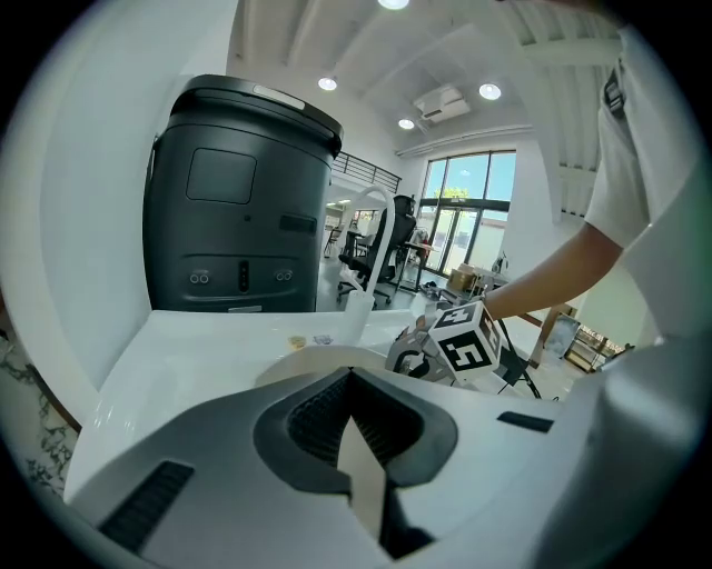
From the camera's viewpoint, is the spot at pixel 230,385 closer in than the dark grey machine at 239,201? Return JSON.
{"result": true}
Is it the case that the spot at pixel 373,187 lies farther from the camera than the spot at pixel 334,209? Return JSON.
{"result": false}
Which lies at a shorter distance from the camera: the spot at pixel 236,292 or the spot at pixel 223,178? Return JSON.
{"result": "spot at pixel 223,178"}
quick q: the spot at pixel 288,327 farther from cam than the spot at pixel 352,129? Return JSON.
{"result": false}
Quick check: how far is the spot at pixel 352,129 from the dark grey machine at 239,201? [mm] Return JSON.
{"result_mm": 6522}
